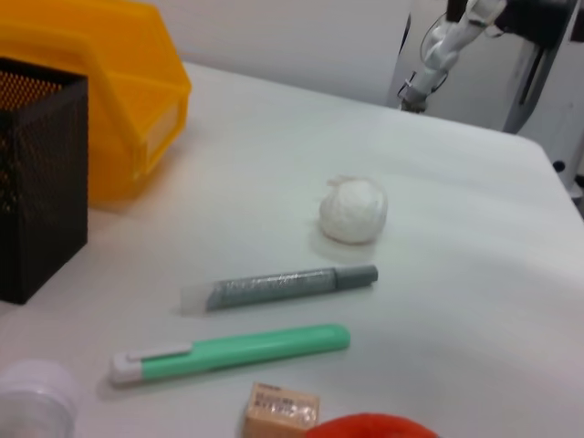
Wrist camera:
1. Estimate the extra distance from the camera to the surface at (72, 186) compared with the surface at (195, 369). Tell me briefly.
5.3 cm.
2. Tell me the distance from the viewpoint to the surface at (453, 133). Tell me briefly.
Depth: 69.8 cm.
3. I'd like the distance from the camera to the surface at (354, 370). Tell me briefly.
Its depth is about 29.9 cm.
